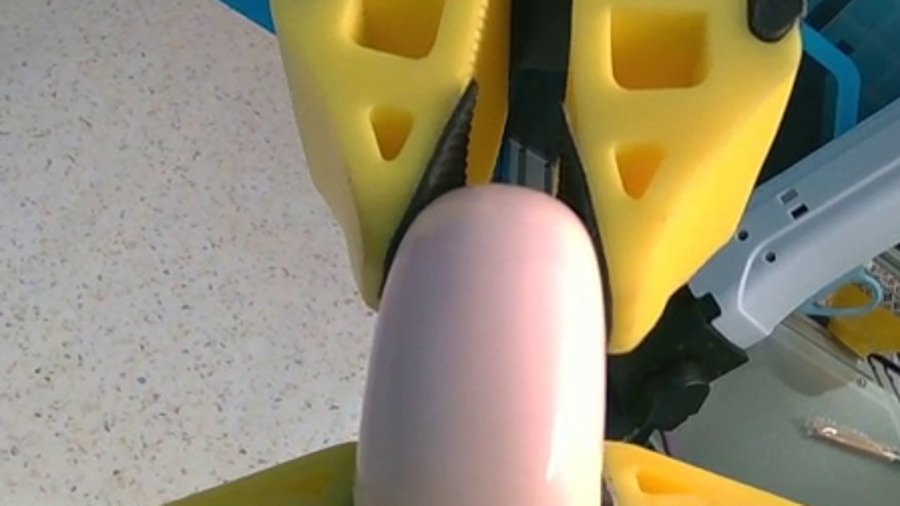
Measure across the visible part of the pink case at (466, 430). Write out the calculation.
Real size ≈ 1.9 cm
Endpoints: (363, 427), (602, 435)
Size in the image = sqrt((602 - 363)^2 + (435 - 427)^2) = 239 px
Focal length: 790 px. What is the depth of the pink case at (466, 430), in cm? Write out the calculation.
Distance from the camera = focal length * real size / size in the image = 790 * 1.9 / 239 = 6.3 cm
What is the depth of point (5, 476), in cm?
30.2
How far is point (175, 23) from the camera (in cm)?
56.2
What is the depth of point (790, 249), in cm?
39.2
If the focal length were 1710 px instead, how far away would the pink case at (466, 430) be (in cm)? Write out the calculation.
Distance from the camera = focal length * real size / size in the image = 1710 * 1.9 / 239 = 13.6 cm
